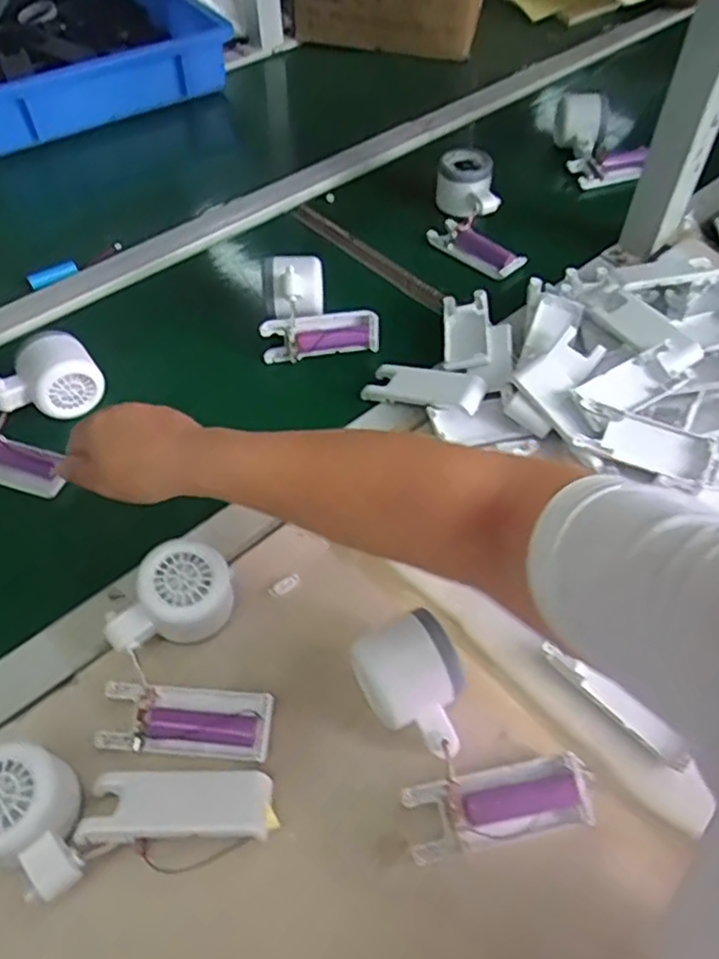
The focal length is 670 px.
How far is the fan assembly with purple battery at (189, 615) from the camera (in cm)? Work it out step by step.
Opposite edges: (183, 539), (183, 756)
Real size ~ 13.8 cm
Size in pixels = 756 - 539 = 217 px
Depth = focal length * real size / size in pixels = 670 * 13.8 / 217 = 42.6 cm
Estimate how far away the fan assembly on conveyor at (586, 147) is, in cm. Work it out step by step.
Opposite edges: (557, 91), (622, 183)
Real size ~ 13.4 cm
Size in pixels = sqrt((622 - 557)**2 + (183 - 91)**2) = 113 px
Depth = focal length * real size / size in pixels = 670 * 13.4 / 113 = 79.5 cm
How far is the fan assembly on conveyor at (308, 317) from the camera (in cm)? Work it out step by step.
Opposite edges: (258, 327), (379, 327)
Real size ~ 11.1 cm
Size in pixels = 379 - 258 = 121 px
Depth = focal length * real size / size in pixels = 670 * 11.1 / 121 = 61.5 cm
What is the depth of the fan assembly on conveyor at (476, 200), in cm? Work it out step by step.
Opposite edges: (453, 149), (499, 281)
Real size ~ 15.1 cm
Size in pixels = sqrt((499 - 453)**2 + (281 - 149)**2) = 140 px
Depth = focal length * real size / size in pixels = 670 * 15.1 / 140 = 72.3 cm
